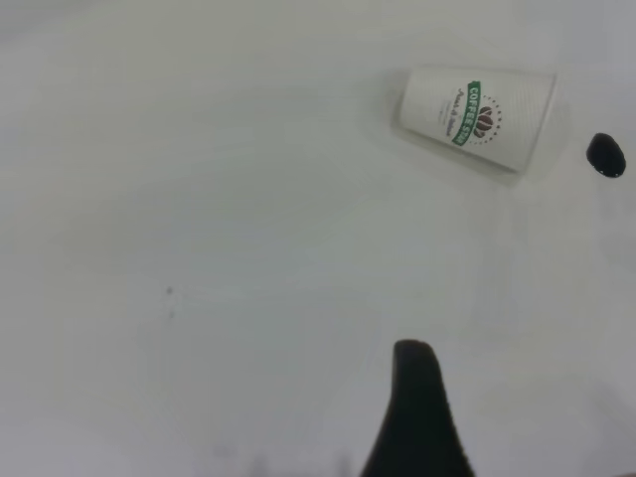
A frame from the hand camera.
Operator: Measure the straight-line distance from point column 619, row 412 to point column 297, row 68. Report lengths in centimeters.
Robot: 41.1 cm
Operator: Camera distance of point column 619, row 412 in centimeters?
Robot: 48.2 cm
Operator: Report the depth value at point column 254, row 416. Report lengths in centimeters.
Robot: 47.6 cm
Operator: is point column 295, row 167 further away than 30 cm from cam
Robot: yes
